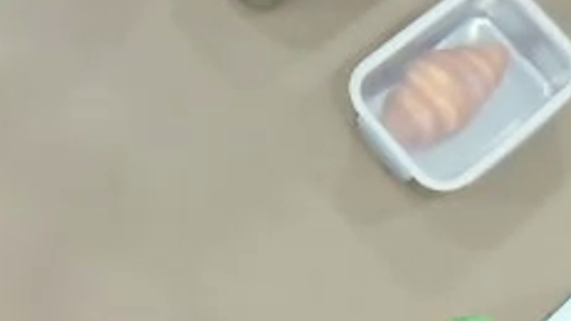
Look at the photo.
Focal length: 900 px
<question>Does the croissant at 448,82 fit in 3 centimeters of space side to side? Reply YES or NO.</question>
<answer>NO</answer>
